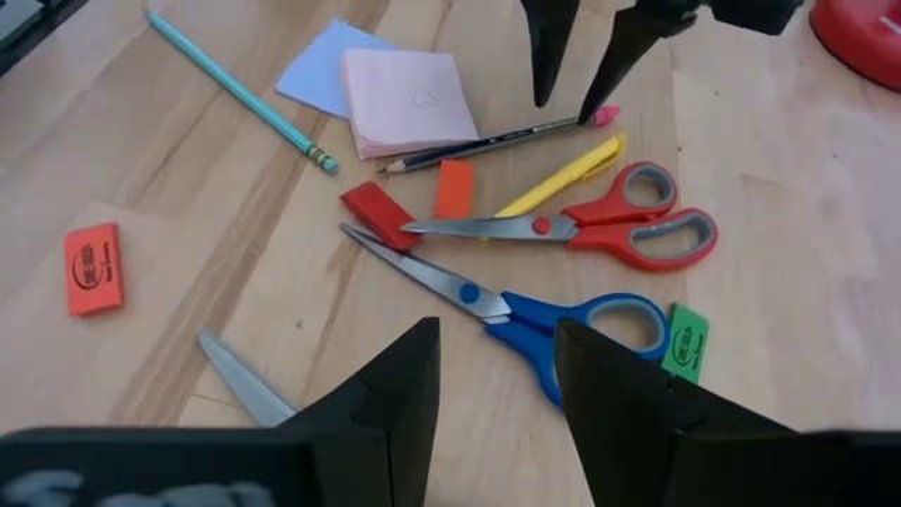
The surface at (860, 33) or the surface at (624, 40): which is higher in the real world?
surface at (624, 40)
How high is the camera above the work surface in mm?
216
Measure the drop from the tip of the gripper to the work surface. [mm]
115
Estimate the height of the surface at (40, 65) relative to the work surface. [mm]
0
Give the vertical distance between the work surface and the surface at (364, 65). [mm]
17
